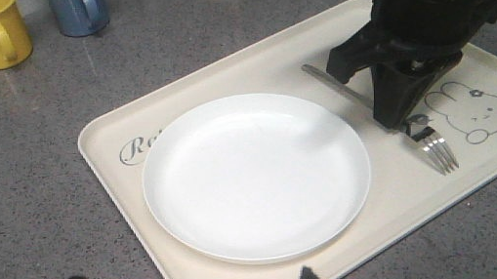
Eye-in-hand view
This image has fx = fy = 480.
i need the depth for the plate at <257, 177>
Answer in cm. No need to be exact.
41 centimetres.

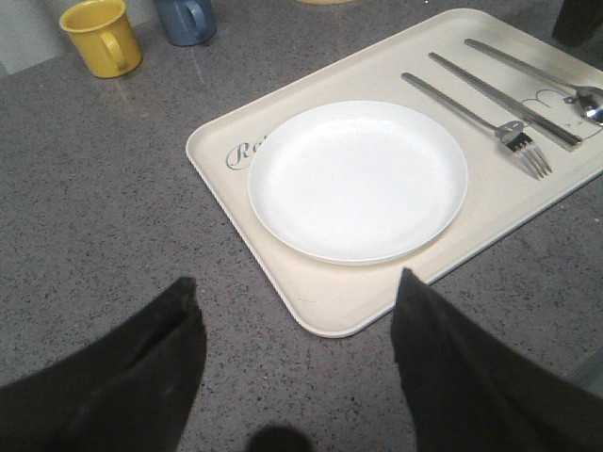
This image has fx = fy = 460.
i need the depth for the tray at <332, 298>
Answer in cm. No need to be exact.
34 centimetres.

